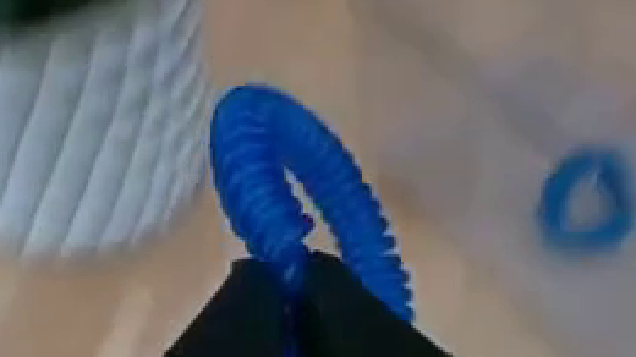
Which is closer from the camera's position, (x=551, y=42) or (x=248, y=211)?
(x=248, y=211)

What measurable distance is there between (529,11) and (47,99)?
30.5cm

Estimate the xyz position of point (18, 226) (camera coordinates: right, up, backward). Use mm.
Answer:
(-129, -21, -327)

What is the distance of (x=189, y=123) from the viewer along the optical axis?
0.332m

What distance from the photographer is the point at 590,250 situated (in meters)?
0.361

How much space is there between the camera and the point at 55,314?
32.6 centimetres

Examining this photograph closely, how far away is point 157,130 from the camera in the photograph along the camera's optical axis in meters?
0.312

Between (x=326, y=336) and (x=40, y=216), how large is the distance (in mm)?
263

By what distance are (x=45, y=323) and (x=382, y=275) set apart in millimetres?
229

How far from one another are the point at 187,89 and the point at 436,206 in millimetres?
130

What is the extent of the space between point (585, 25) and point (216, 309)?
426 millimetres

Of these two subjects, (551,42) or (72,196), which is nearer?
(72,196)

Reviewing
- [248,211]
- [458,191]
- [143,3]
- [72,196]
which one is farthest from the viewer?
[458,191]

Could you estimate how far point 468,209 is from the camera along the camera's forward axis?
0.374m

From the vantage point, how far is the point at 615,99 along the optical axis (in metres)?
0.428

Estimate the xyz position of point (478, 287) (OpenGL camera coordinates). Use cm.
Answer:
(6.6, -4.6, -34.8)

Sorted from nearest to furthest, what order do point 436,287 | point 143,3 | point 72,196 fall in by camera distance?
point 143,3
point 72,196
point 436,287

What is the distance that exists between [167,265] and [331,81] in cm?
14.5

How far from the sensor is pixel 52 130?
0.928 ft

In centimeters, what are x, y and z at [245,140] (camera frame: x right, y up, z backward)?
(-1.2, 0.6, -12.3)

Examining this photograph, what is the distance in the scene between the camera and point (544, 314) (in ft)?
1.114

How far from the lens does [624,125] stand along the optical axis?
0.414 m
